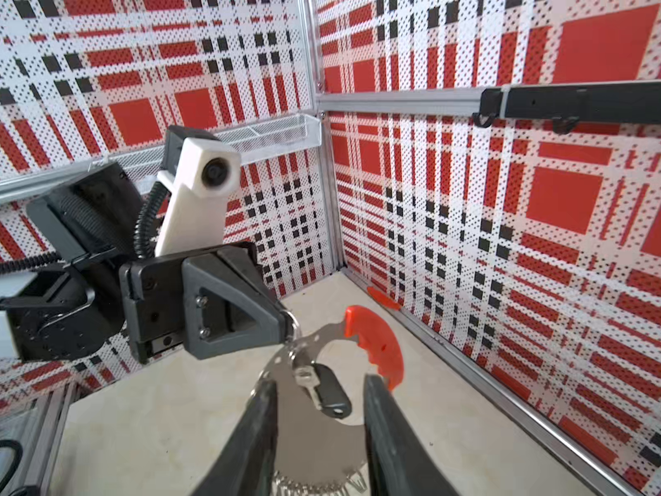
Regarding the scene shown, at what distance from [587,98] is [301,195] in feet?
1.995

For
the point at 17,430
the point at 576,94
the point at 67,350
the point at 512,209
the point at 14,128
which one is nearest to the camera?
the point at 67,350

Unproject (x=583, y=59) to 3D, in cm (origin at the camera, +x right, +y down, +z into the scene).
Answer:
(25.9, -18.1, 29.1)

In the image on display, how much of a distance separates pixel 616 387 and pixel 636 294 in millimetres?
146

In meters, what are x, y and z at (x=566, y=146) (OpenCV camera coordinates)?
(0.273, -0.111, 0.332)

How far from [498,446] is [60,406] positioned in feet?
2.800

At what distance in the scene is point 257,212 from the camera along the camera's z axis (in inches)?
28.75

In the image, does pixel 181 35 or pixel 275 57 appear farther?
pixel 275 57

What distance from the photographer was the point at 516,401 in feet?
1.681

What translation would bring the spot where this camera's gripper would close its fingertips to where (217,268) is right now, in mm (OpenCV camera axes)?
(-69, -36, 84)

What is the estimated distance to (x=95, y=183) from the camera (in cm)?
20.3

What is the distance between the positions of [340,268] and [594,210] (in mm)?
658

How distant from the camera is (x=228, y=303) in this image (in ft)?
0.647

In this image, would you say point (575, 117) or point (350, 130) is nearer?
point (575, 117)

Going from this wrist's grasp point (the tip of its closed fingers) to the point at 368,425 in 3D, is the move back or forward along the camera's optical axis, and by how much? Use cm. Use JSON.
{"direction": "back", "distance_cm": 2.0}

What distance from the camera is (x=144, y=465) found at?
0.475 m

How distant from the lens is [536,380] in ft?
1.643

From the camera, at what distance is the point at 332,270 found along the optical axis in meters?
0.929

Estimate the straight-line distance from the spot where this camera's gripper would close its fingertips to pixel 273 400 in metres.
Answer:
0.015

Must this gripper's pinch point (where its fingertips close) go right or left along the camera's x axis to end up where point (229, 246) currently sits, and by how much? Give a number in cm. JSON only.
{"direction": "left", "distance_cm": 7.5}

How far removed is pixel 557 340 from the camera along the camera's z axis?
0.439 m

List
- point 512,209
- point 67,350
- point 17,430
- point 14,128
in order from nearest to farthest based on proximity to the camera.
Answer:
point 67,350 → point 512,209 → point 14,128 → point 17,430

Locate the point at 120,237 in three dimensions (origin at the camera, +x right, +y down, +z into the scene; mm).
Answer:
(-169, -8, 215)

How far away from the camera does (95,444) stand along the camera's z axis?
1.684 feet

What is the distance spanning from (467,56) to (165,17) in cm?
52.9

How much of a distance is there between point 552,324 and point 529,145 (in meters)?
0.254

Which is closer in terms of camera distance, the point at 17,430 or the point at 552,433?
the point at 552,433
